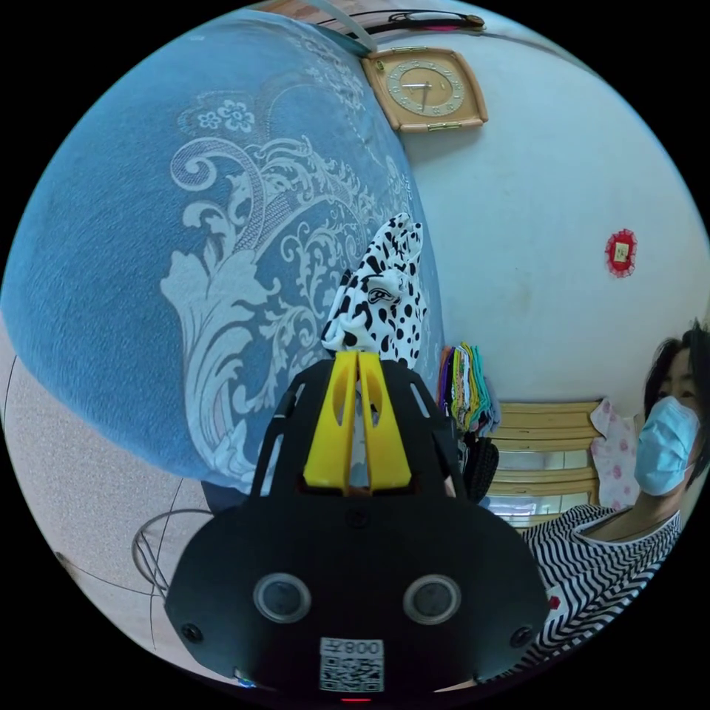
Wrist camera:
the spot at pixel x=458, y=339 vs the spot at pixel x=356, y=515 depth delta = 1382 millimeters
lens-to-spot at pixel x=191, y=444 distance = 96 millimeters
depth excess of the spot at pixel x=440, y=309 over the spot at pixel x=353, y=234 = 924 millimeters
real distance the spot at pixel x=353, y=234 to the spot at pixel x=458, y=339 = 1379 millimeters
